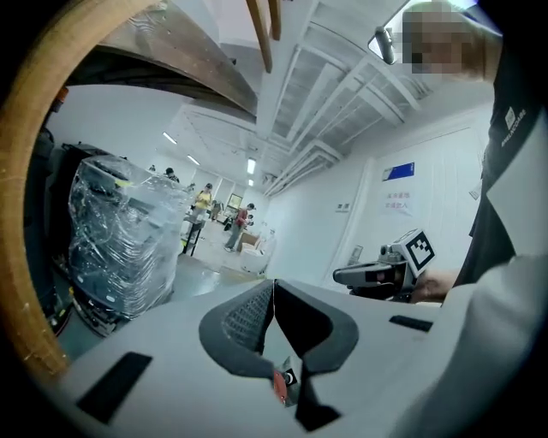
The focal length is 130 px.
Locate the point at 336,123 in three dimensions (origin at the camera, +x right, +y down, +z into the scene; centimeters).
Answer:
(74.9, -113.1, 125.2)

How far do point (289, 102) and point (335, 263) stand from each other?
2041 mm

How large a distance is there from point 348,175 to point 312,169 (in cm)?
98.3

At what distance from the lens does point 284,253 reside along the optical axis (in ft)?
7.99

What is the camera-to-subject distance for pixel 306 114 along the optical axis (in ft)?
4.02

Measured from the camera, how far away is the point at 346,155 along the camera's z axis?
1.60 m

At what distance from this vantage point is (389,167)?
872mm

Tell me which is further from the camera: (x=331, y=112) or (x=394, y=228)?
(x=331, y=112)

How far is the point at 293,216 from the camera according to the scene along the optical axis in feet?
9.15

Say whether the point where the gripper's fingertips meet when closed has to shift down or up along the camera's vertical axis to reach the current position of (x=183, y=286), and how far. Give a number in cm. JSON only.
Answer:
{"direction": "down", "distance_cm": 76.2}

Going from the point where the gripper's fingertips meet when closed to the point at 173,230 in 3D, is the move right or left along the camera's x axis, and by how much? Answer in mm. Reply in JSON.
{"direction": "left", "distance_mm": 663}

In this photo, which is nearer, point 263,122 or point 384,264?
point 384,264

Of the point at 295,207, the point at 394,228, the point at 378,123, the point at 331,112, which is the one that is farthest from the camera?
the point at 295,207

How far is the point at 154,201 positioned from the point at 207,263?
1.99 m

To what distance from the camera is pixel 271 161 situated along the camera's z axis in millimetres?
3363

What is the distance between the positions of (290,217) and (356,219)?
1.86 m

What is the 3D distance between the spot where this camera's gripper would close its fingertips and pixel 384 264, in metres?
0.21

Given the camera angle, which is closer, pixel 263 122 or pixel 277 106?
pixel 277 106

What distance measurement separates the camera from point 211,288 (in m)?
1.51

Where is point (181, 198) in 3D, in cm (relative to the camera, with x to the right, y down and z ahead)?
(-59.5, -12.6, 73.2)

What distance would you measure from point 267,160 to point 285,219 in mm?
1718

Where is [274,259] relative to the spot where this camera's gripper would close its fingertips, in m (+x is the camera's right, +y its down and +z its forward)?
(0.002, 0.886, 2.738)

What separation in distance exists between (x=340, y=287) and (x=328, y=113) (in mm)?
1971

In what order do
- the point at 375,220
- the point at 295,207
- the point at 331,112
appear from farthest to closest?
the point at 295,207 > the point at 331,112 > the point at 375,220

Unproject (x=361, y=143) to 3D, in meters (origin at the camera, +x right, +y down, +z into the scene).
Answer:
(1.111, -0.953, 1.322)

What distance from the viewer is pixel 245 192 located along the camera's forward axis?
473.2cm

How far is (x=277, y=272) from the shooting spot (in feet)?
7.74
